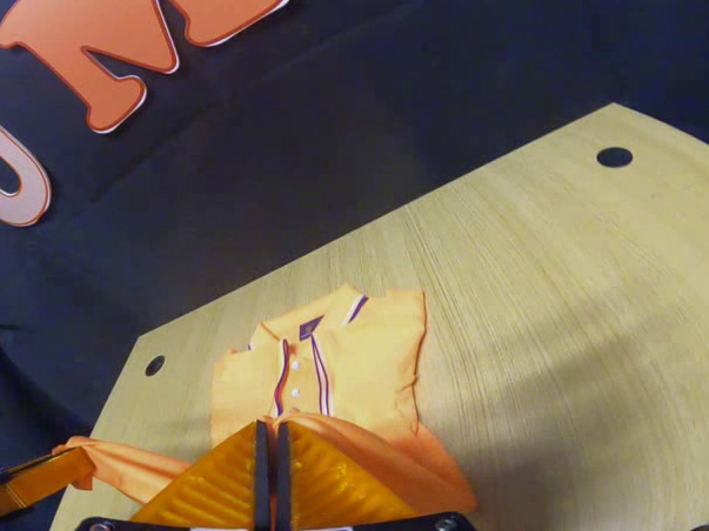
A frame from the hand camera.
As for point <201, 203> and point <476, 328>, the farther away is point <201, 203>.
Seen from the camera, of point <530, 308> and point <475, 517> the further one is point <530, 308>.
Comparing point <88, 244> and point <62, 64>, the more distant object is point <88, 244>.
